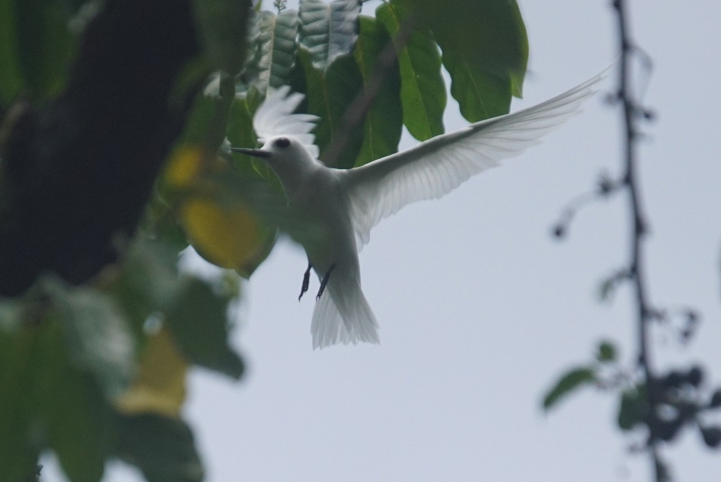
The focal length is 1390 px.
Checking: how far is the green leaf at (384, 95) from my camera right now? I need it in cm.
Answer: 159.9 cm, roughly.
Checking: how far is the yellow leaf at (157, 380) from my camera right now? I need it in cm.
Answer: 102.8 cm, roughly.
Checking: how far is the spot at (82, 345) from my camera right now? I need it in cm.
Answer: 100.0 cm, roughly.
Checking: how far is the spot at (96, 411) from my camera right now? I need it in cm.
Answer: 101.3 cm, roughly.
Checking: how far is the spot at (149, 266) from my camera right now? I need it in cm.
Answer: 104.2 cm, roughly.
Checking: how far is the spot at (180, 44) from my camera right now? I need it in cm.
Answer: 112.3 cm, roughly.
